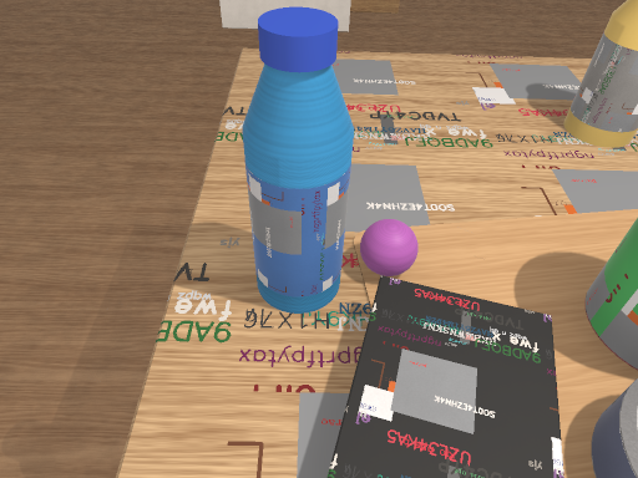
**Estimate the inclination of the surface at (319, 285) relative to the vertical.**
About 0 degrees

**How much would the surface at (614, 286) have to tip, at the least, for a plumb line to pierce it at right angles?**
About 90 degrees

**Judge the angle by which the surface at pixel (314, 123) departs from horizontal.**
About 69 degrees

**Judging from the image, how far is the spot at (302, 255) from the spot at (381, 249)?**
About 0.052 m

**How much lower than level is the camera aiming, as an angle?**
About 45 degrees

